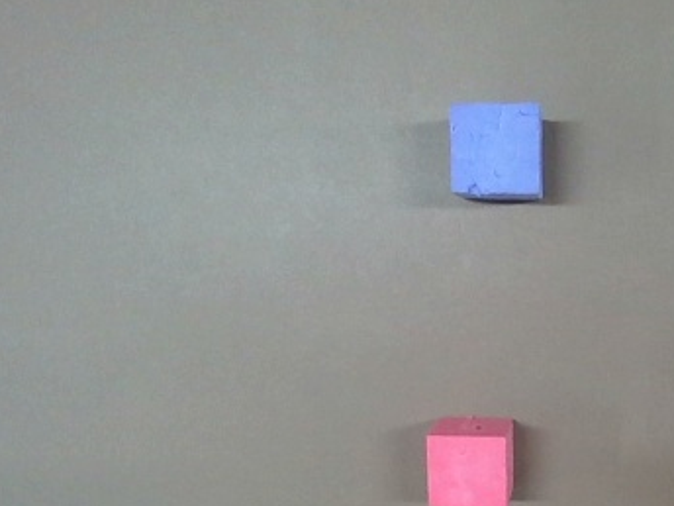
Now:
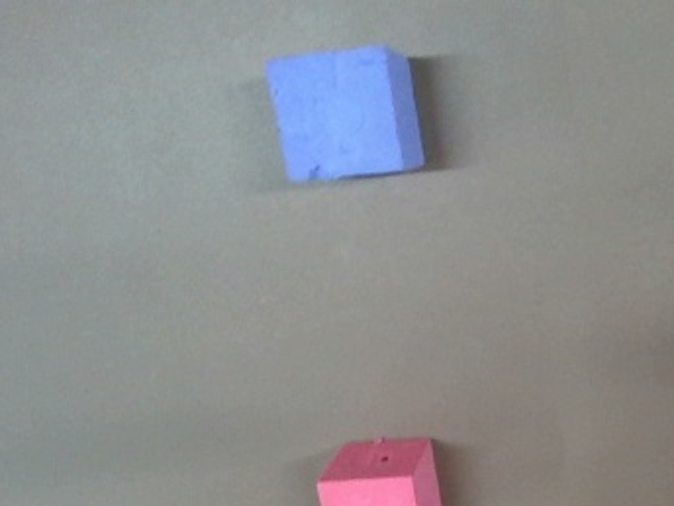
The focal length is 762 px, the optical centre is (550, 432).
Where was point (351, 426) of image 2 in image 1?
[449, 403]
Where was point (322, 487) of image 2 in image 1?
[430, 439]
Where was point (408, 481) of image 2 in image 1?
[501, 441]
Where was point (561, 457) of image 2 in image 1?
[618, 446]
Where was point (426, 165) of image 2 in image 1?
[543, 200]
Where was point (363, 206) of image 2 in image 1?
[489, 226]
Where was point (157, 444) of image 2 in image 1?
[282, 404]
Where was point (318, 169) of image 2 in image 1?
[474, 186]
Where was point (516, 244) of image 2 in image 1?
[604, 267]
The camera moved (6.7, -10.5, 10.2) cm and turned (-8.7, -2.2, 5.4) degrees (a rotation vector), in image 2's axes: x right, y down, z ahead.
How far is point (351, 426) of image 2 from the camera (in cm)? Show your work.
Match in image 1: (449, 403)
Lens distortion: small
Without the rotation = (449, 403) rotated by (8.7, 2.2, -5.4) degrees = (469, 295)
Shift in y = 295 − 426 = -131 px
Pixels from centre = 295 − 432 = -137 px
Depth = (focal length × move down − pixels from centre × move ahead) ÷ shift = (762 × (-10.5) − (-137) × 10.2) ÷ (-131) = (-8001 − (-1397.4)) ÷ (-131) = -6603.6 ÷ (-131) = 50.4 cm
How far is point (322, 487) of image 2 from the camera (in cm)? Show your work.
Match in image 1: (430, 439)
Lens distortion: small
Without the rotation = (430, 439) rotated by (8.7, 2.2, -5.4) degrees = (455, 333)
Shift in y = 333 − 487 = -154 px
Pixels from centre = 333 − 432 = -99 px
Depth = (focal length × move down − pixels from centre × move ahead) ÷ shift = (762 × (-10.5) − (-99) × 10.2) ÷ (-154) = (-8001 − (-1009.8)) ÷ (-154) = -6991.2 ÷ (-154) = 45.4 cm
